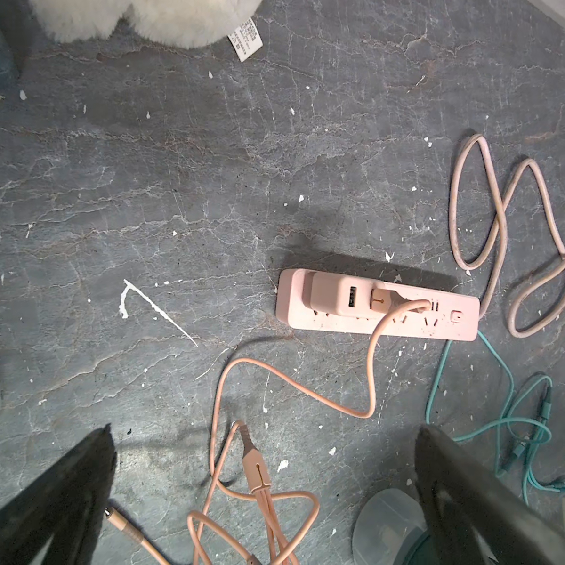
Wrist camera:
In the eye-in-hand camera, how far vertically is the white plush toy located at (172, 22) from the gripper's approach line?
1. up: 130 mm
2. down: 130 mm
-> 1
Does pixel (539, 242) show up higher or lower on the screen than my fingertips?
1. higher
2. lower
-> 1
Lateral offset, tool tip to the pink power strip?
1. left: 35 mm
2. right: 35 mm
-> 2
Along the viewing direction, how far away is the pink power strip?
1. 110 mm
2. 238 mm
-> 2
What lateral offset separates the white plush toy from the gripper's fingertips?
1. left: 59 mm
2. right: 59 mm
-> 1
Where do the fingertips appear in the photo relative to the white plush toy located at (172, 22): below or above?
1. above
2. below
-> 2
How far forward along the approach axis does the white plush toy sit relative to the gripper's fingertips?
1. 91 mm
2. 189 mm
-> 2
